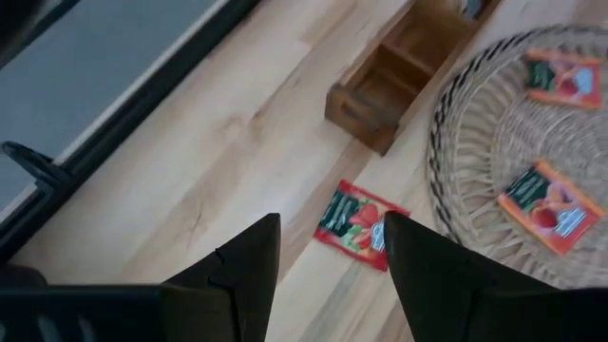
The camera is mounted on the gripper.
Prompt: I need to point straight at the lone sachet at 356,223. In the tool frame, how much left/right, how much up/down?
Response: 3.9 centimetres right, 9.2 centimetres down

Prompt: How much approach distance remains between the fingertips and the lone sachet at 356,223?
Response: 16.9 centimetres

